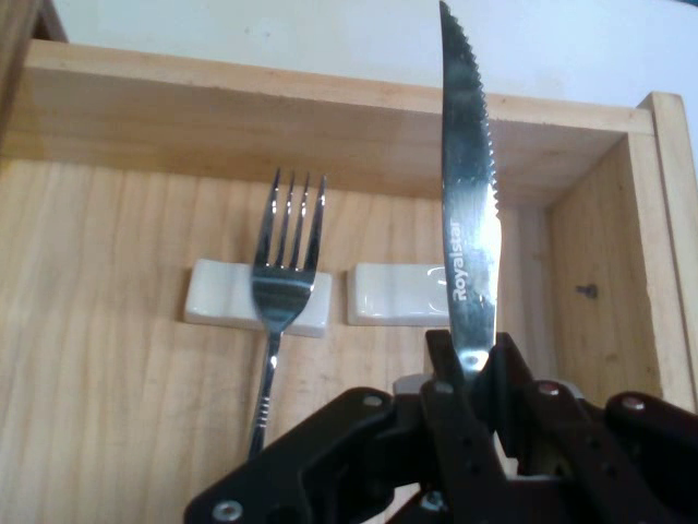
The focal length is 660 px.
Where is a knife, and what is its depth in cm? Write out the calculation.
Position in the image: (469, 191)
Edges: (443, 195), (495, 193)
Apparent size = √((495 − 443)² + (195 − 193)²) = 52 px
Actual size ≈ 1.4 cm
Depth = focal length × actual size / apparent size = 660 × 1.4 / 52 = 17.8 cm
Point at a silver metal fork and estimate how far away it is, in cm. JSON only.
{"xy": [281, 288], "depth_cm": 33.6}
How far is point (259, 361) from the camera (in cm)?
34.3
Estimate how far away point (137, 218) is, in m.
0.36
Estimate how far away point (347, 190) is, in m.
0.39
